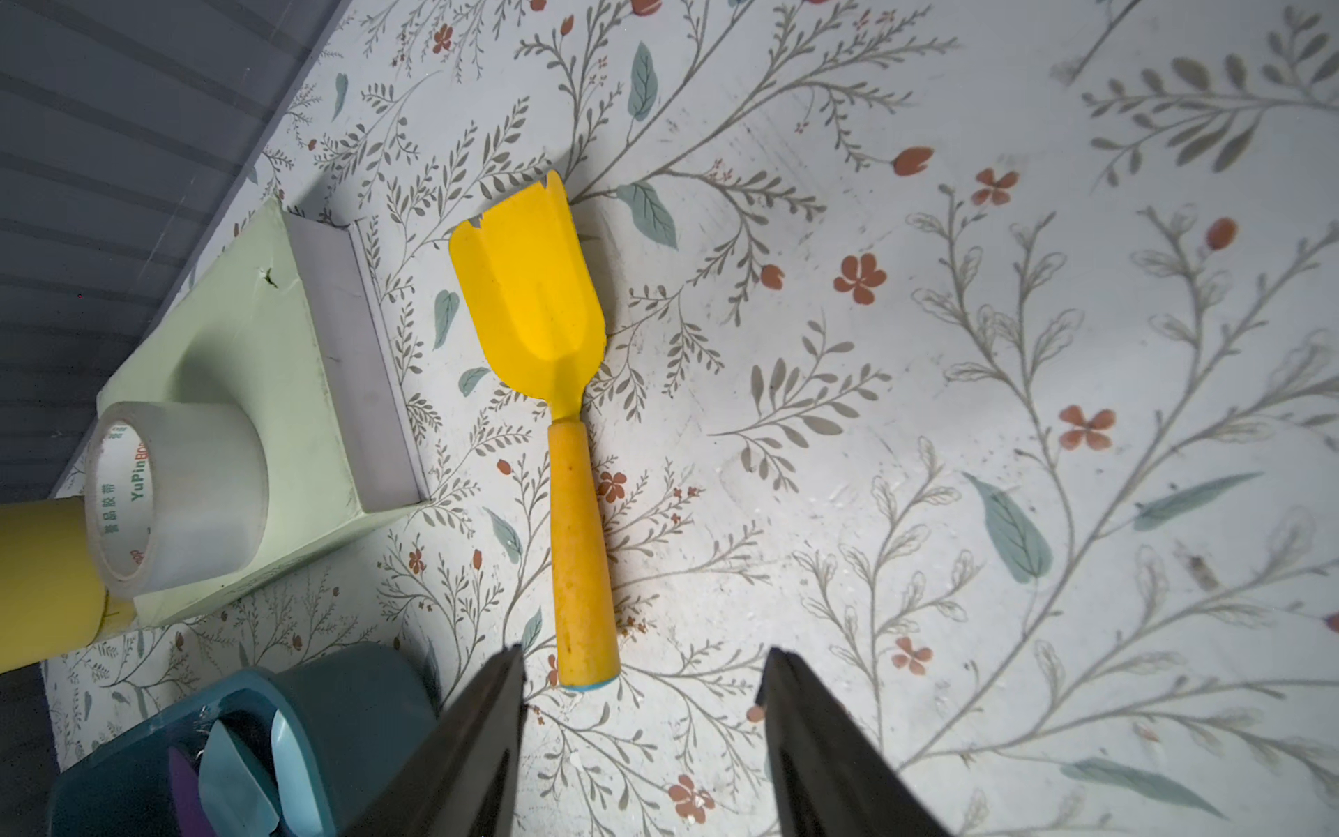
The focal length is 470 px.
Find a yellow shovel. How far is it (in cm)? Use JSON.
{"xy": [518, 259], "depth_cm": 21.7}
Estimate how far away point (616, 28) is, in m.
0.213
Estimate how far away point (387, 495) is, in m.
0.246
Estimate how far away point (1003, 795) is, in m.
0.150
